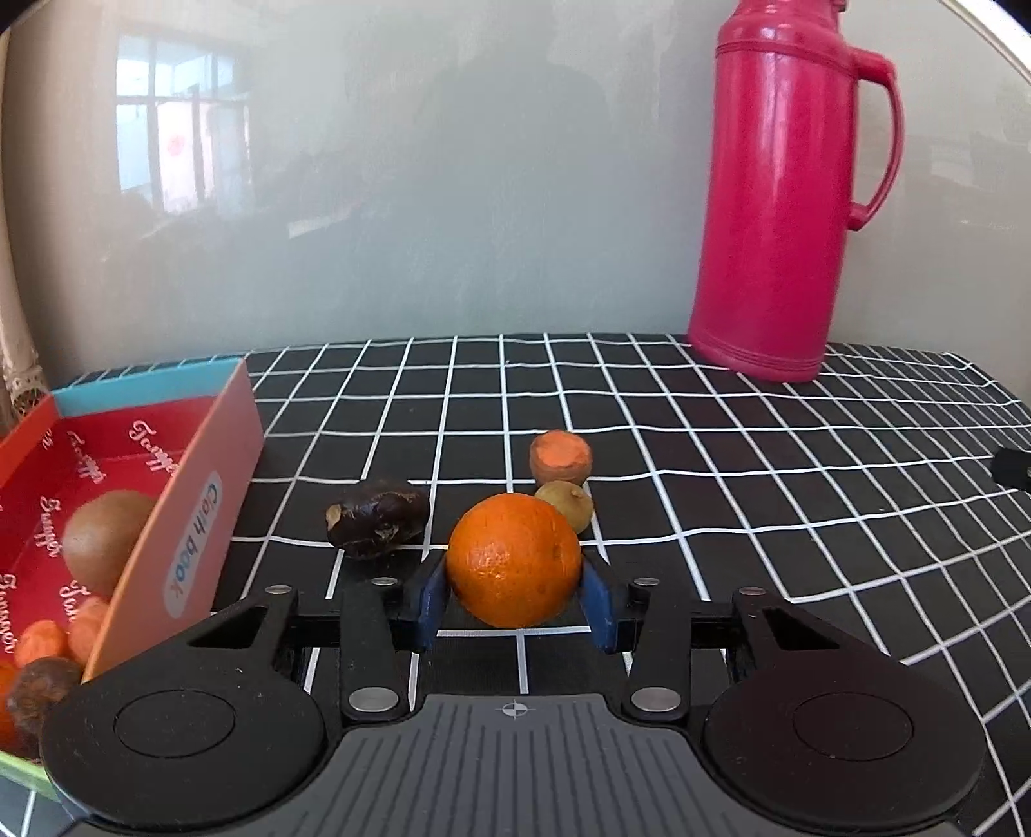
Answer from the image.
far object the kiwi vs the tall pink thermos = tall pink thermos
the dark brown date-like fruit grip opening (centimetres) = 2.8
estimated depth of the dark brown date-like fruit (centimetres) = 18.3
